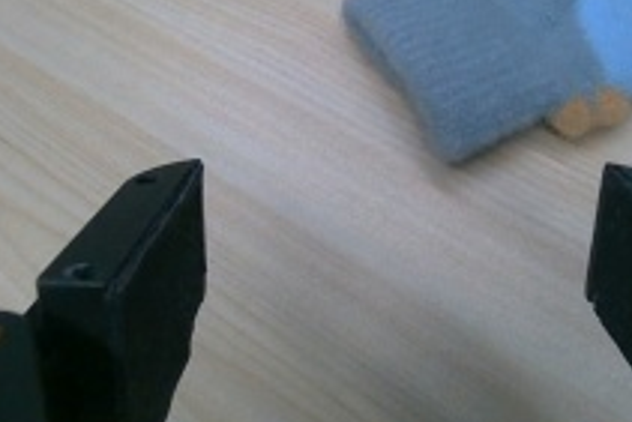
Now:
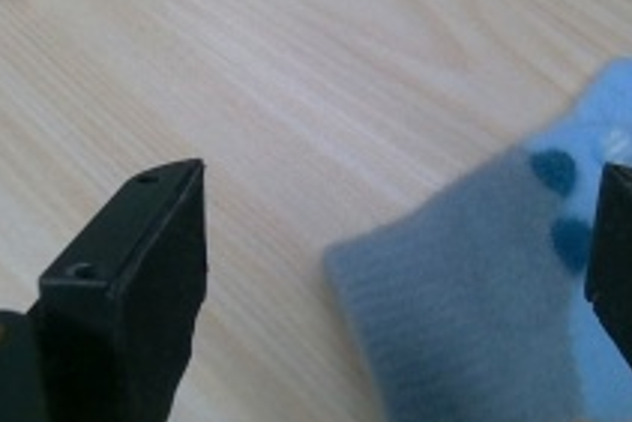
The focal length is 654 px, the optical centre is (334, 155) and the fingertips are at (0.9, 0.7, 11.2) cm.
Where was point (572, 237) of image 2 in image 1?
out of view
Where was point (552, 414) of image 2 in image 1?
[577, 81]
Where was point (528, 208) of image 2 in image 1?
out of view
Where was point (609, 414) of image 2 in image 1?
[630, 78]
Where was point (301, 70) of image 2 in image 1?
out of view
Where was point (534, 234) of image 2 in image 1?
out of view
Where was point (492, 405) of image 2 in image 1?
[518, 80]
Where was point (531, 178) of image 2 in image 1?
out of view
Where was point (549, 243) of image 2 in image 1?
out of view
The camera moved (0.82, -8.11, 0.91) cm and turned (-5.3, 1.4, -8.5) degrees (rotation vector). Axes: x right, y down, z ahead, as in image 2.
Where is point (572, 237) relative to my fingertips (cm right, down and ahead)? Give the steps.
Match in image 1: out of view, so can't triangulate
Estimated depth ≈ 16.0 cm
Right of the camera = (x - centre x) × depth / focal length = (572 - 334) × 16.0 / 654 = 5.8 cm
Down from the camera = (y - centre y) × depth / focal length = (237 - 155) × 16.0 / 654 = 2.0 cm
From the fingertips = (right, down, depth) - fingertips = (5.8, 2.0, 16.0) - (0.9, 0.7, 11.2) = (4.9, 1.3, 4.8) cm
If I closed now, would that point be between the fingertips? no
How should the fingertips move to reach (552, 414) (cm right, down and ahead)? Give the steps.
Match in image 1: (577, 81)
Lens distortion: small
With the camera's turn undone = (577, 81) rotated by (5.3, -1.4, 8.5) degrees = (575, 56)
Parallax in y = 56 - 414 = -358 px
Pixels from centre = 56 - 155 = -99 px
Depth = (focal length × move down - pixels from centre × move ahead) / parallax = (654 × (-8.11) - (-99) × 0.91) / (-358) = (-5303.94 - (-90.09)) / (-358) = -5213.85 / (-358) = 14.6 cm
Right of the camera = (x - centre x) × depth / focal length = (552 - 334) × 14.6 / 654 = 4.9 cm
Down from the camera = (y - centre y) × depth / focal length = (414 - 155) × 14.6 / 654 = 5.8 cm
From the fingertips = (right, down, depth) - fingertips = (4.9, 5.8, 14.6) - (0.9, 0.7, 11.2) = (4.0, 5.1, 3.4) cm
If I closed now, would that point be between the fingertips? no
